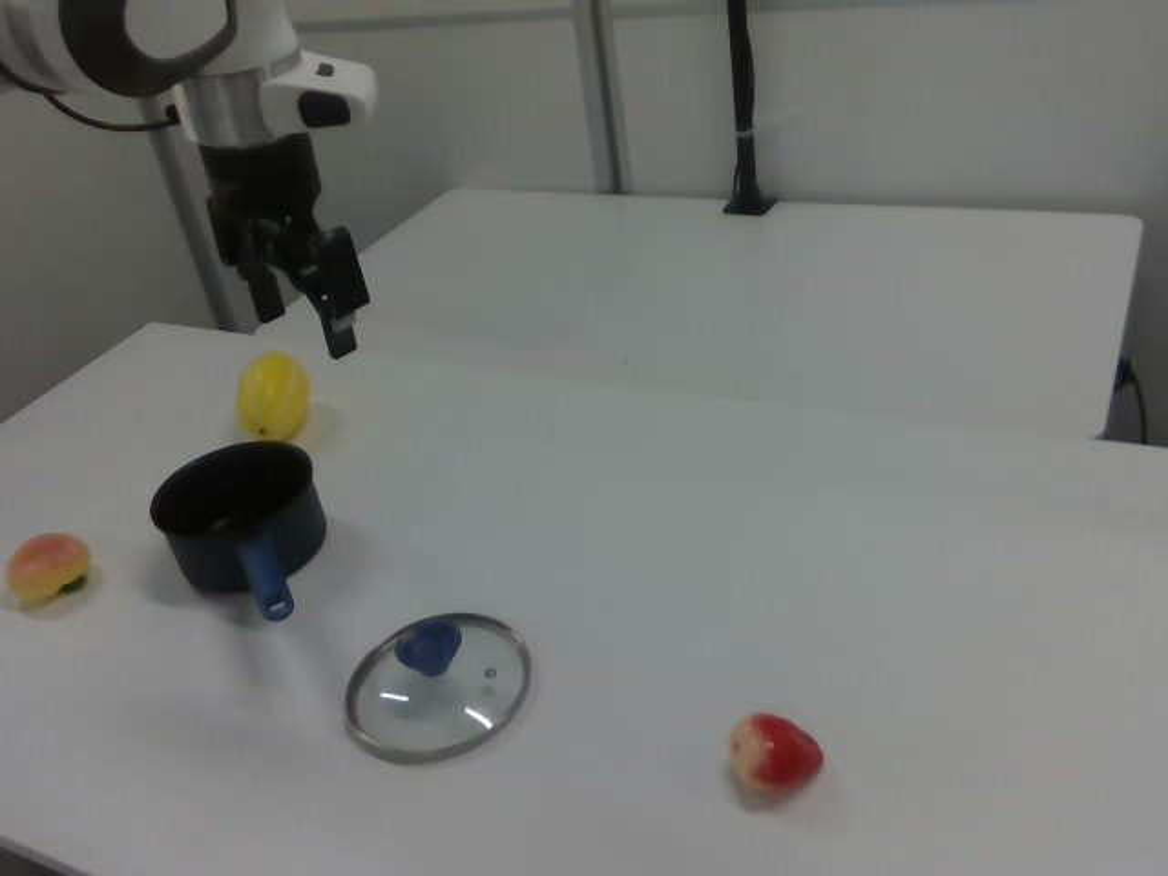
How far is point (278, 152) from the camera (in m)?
0.744
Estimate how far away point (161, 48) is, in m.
0.623
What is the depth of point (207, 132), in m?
0.722
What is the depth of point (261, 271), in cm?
86.3
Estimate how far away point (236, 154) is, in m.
0.748
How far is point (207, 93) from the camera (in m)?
0.705
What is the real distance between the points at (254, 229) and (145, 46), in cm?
20.2
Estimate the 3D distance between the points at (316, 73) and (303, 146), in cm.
5.3
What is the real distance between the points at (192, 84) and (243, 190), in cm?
7.6
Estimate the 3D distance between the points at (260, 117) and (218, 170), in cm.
5.4
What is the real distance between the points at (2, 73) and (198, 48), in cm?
12.2
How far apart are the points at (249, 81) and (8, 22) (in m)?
0.140
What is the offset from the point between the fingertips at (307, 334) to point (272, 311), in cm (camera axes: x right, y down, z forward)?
-3.3, -2.1, 2.1
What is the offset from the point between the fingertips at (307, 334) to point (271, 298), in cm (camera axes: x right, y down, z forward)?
-3.3, -3.0, 1.5
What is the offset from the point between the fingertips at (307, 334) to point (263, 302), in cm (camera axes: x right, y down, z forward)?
-3.7, -2.7, 1.1
